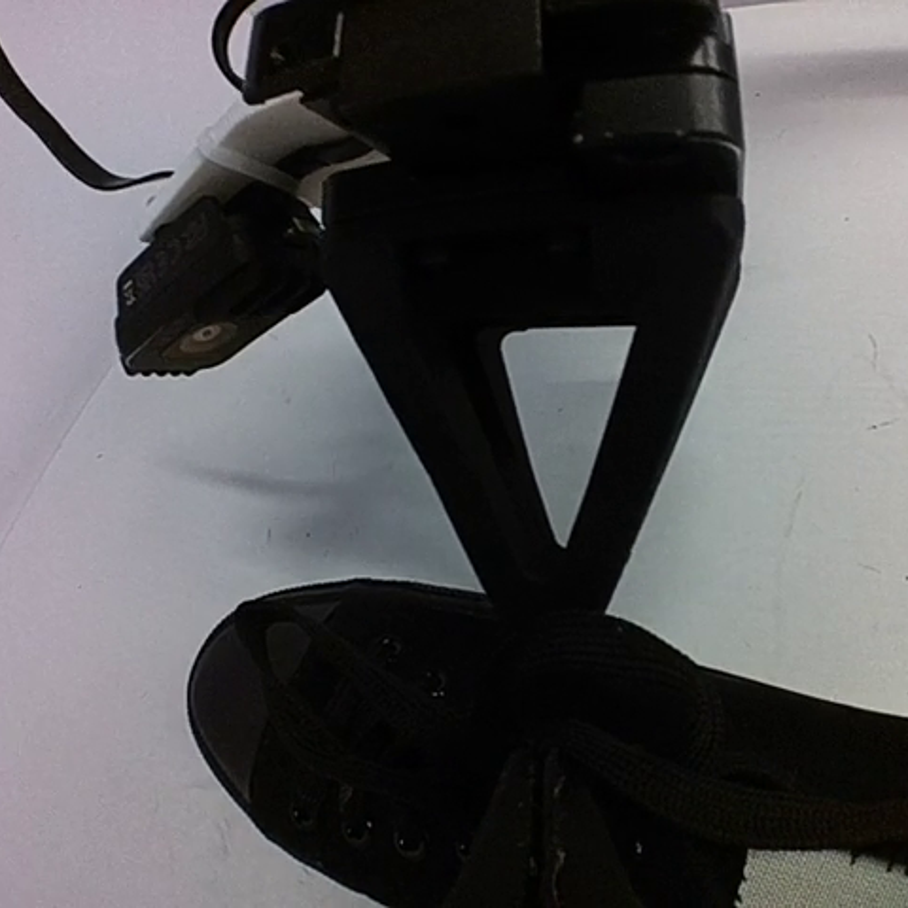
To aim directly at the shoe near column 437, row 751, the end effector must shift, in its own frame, down.
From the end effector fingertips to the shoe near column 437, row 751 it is 4.0 cm.
